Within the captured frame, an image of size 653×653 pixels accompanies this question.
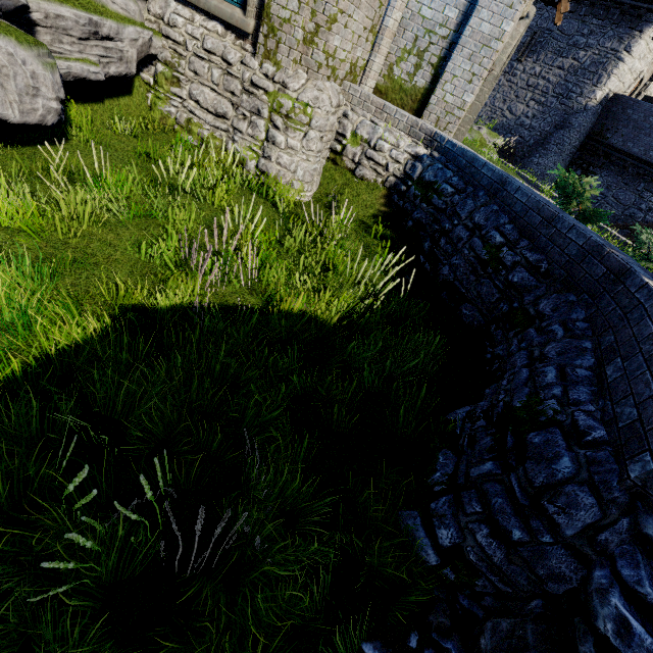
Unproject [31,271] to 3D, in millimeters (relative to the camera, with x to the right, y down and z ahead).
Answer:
(-3522, -651, 3893)

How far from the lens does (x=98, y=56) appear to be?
660cm

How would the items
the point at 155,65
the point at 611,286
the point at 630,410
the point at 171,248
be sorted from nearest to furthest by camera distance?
the point at 630,410 < the point at 611,286 < the point at 171,248 < the point at 155,65

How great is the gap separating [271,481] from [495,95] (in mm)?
33314

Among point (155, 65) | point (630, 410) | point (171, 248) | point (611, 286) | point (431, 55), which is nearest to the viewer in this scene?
point (630, 410)

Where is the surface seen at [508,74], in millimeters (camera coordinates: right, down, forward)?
(13945, -19258, 25000)

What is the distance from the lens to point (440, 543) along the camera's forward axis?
9.68ft

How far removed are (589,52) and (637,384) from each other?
29.9 m

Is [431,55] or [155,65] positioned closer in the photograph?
[155,65]

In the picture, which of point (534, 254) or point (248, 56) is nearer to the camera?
point (534, 254)

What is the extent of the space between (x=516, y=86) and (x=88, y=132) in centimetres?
3010

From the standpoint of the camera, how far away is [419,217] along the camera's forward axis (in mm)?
7500

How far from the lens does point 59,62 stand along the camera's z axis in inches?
237

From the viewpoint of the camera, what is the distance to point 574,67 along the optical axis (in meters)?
22.0

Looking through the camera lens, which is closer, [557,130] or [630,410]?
[630,410]

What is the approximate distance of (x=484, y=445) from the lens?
3.19 m

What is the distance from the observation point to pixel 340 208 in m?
8.49

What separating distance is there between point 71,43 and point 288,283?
6174 millimetres

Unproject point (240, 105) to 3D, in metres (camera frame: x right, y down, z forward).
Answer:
(-2.08, -5.32, 7.86)

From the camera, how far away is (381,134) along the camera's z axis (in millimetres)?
8156

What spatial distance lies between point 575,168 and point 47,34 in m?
30.7

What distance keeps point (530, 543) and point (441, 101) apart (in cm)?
1021

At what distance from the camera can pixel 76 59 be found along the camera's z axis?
6250mm
